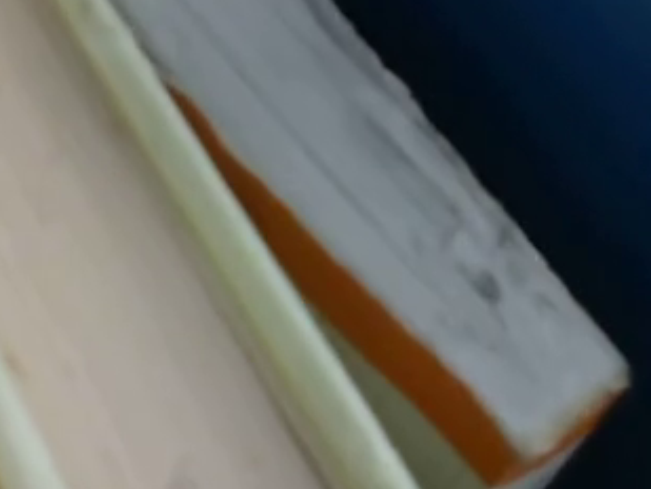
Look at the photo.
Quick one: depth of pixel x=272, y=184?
3.9in.
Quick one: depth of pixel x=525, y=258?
4.0in.
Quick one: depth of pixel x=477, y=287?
3.9in.
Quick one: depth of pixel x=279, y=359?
3.4in.
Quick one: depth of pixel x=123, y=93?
3.8in.
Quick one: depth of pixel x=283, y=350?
3.4in.
